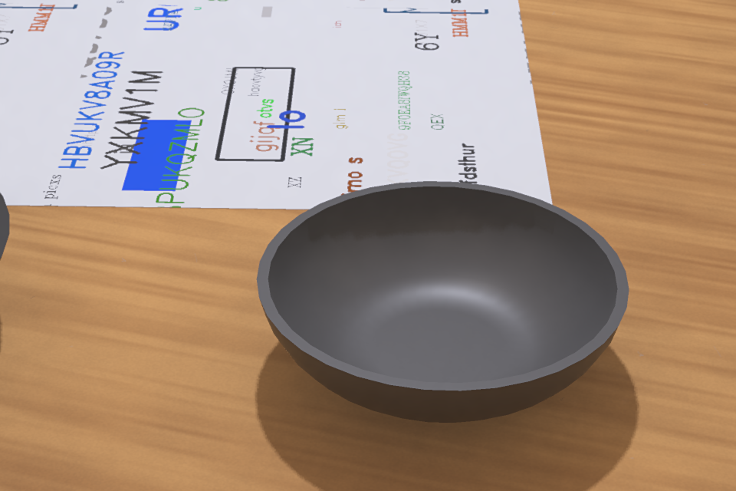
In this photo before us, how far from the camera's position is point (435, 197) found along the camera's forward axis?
44.2 cm

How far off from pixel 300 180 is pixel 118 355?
105mm

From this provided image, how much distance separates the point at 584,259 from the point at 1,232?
160 millimetres

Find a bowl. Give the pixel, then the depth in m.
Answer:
(441, 298), 0.435 m

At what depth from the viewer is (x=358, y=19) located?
1.977 feet

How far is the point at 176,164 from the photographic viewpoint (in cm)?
50.6

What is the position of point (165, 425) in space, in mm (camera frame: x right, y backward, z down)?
(-52, -394, 46)

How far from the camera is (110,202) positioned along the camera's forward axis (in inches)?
19.10

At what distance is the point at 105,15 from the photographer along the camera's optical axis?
1.981 feet

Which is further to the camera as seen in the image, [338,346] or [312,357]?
[338,346]

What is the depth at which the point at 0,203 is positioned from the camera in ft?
1.41

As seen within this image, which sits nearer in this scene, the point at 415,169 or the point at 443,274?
the point at 443,274

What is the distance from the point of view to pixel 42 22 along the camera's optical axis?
23.55 inches

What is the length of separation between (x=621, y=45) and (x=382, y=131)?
11.6cm

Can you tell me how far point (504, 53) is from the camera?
578 millimetres

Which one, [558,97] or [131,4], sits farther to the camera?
[131,4]

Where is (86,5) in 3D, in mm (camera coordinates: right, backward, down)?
(-113, -612, -96)

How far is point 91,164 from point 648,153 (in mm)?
186
